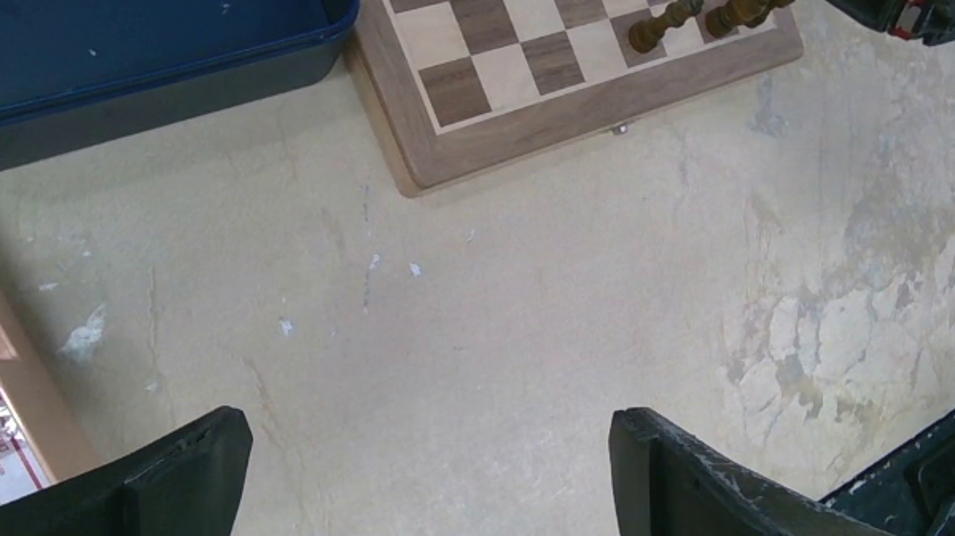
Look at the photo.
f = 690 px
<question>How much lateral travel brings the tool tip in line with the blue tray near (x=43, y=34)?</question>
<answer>left: 7.1 inches</answer>
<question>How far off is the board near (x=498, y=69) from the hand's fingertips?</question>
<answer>about 10.0 inches</answer>
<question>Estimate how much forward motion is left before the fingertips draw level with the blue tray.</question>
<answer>about 8.1 inches</answer>
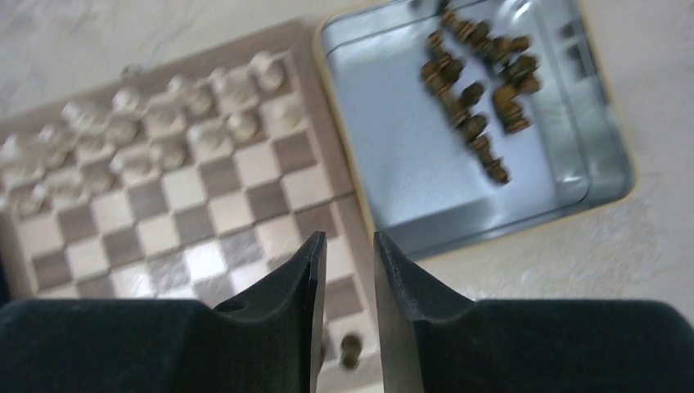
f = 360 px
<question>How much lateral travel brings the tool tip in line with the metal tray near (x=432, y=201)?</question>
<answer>right: 2.6 inches</answer>
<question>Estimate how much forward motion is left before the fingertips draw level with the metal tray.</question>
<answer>about 4.0 inches</answer>
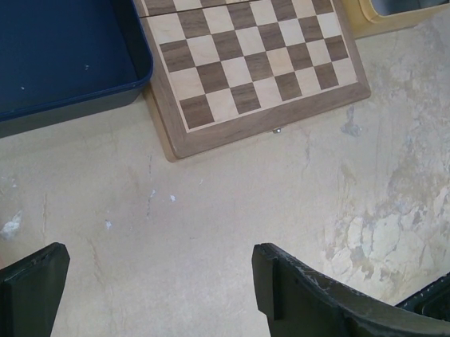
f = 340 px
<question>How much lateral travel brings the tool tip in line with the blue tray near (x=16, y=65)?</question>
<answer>left: 5.7 inches</answer>
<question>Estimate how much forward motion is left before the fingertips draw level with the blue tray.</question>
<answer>about 8.5 inches</answer>
